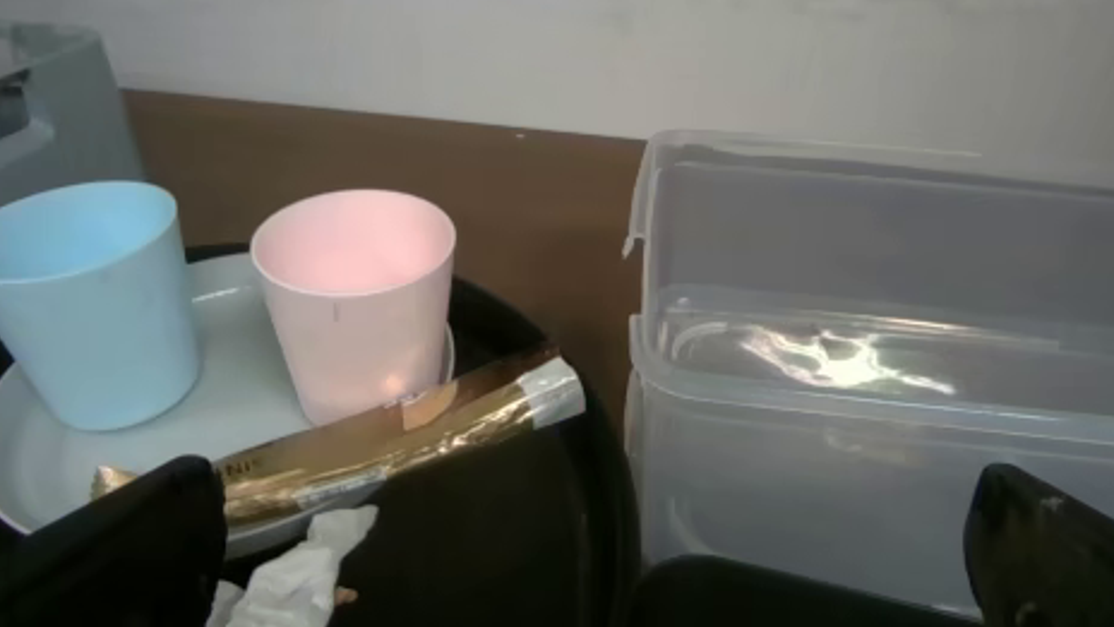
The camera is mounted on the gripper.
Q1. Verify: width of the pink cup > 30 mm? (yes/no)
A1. yes

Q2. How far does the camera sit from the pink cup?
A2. 333 mm

